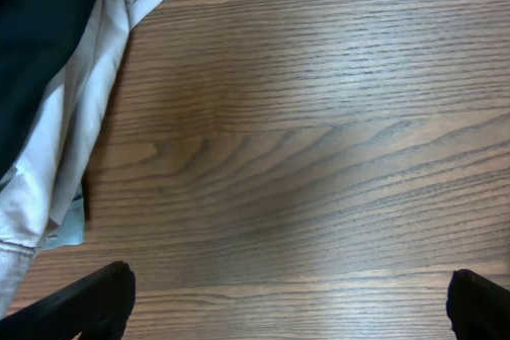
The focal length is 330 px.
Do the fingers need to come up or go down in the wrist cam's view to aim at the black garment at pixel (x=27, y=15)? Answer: Up.
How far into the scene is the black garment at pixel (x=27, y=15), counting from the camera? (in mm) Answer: 143 millimeters.
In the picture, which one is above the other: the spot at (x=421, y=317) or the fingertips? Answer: The fingertips.
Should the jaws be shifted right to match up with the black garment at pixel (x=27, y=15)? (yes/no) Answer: No.
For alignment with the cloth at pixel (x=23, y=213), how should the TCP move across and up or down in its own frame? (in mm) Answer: Left: 135 millimeters, down: 21 millimeters.
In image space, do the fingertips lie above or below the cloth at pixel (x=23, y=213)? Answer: Below.
